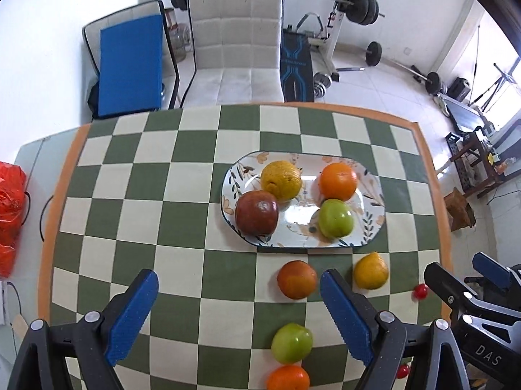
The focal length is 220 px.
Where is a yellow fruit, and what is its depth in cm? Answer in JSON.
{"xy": [281, 179], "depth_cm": 29.9}
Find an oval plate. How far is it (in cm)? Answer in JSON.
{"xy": [297, 230], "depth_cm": 33.2}
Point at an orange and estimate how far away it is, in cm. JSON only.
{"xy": [289, 382], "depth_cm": 22.6}
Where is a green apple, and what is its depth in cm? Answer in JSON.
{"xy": [291, 346], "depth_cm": 24.2}
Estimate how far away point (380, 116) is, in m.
0.422
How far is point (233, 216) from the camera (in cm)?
32.7
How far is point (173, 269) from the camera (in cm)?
32.6
